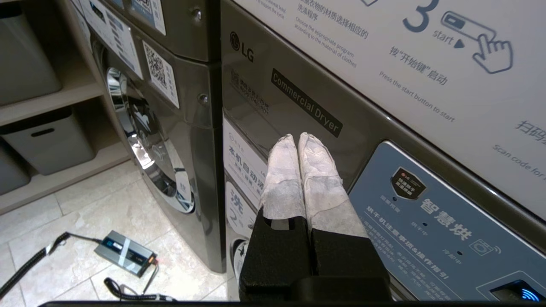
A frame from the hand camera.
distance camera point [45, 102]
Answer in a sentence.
It's roughly 1.057 m from the lens.
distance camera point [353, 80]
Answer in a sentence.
It's roughly 0.167 m from the lens.
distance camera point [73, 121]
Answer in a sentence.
It's roughly 1.183 m from the lens.
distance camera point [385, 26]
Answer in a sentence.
It's roughly 0.137 m from the lens.
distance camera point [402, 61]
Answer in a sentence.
It's roughly 0.139 m from the lens.
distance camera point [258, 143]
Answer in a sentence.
It's roughly 0.301 m from the lens.
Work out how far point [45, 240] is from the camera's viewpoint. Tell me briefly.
Approximately 1.155 m.
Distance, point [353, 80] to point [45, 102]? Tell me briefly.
~1.278 m
